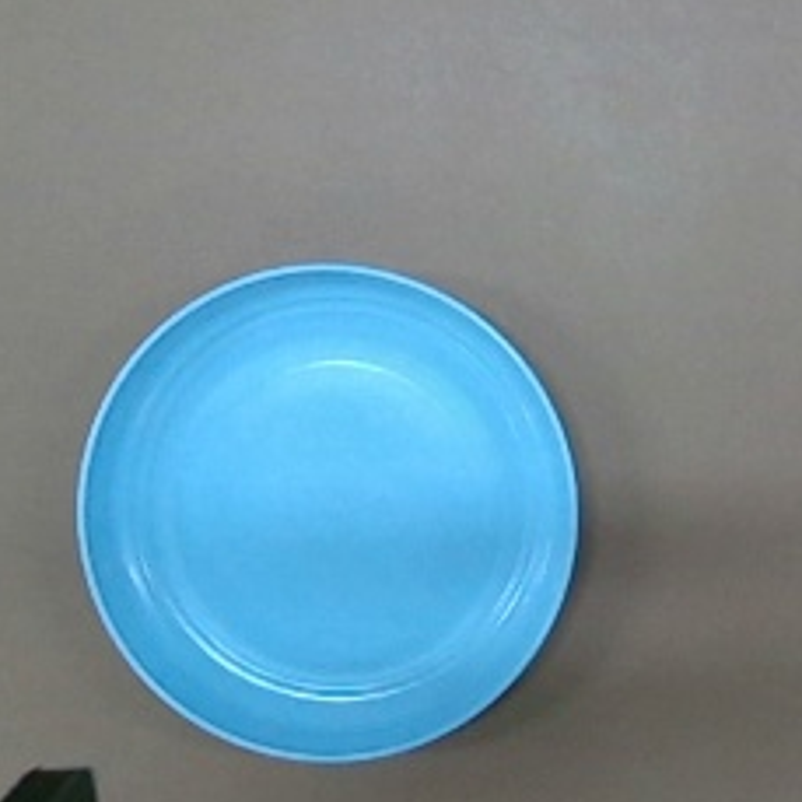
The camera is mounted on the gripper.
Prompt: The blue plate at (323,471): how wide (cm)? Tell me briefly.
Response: The physical width of the blue plate at (323,471) comes out to 19.8 cm.

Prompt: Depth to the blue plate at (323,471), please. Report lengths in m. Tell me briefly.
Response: The distance from the camera to the blue plate at (323,471) is 0.556 m.

